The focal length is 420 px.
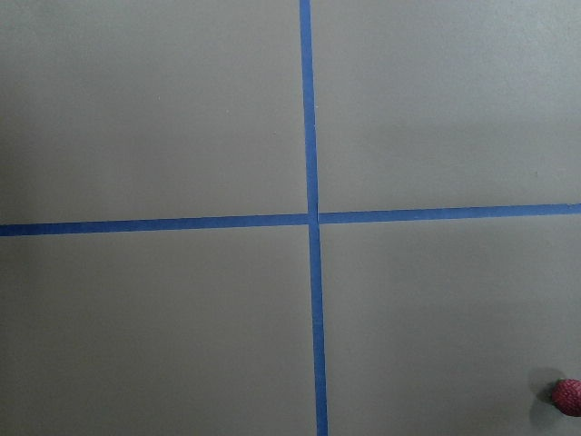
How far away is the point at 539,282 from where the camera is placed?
0.382 meters

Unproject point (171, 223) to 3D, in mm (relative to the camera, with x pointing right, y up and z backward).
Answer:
(-107, -3, -377)

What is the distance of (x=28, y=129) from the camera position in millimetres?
377

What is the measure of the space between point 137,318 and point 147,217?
0.295 ft

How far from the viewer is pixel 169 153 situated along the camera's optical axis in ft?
1.241

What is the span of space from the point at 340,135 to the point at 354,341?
0.606 ft

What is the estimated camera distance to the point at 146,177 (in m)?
0.377

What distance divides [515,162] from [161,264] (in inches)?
13.10

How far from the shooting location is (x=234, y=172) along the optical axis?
37.9 cm

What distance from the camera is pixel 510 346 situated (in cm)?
37.9

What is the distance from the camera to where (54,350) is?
14.68 inches

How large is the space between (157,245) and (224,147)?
0.106 meters

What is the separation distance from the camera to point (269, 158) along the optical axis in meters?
0.380

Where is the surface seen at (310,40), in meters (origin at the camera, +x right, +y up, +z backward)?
(0.017, 0.163, -0.382)

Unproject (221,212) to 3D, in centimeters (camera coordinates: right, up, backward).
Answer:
(-6.3, 0.8, -37.8)

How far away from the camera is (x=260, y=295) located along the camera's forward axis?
37.7 cm

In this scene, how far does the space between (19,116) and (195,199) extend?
6.87 inches

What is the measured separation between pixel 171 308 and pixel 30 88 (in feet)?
0.768
